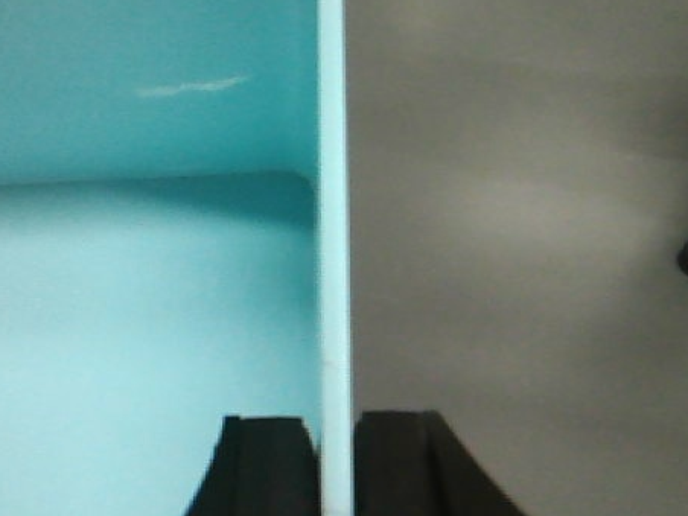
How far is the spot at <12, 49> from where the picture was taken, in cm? Its depth is about 21.4 centimeters.
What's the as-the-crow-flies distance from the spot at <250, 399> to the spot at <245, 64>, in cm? My estimate is 9.8 centimeters.
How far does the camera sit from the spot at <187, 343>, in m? About 0.212 meters from the camera.
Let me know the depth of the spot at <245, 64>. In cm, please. Maybe 22.4 centimeters.
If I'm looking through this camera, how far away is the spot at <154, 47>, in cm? I'd estimate 21.5 centimeters.
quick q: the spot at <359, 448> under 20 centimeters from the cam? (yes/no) yes
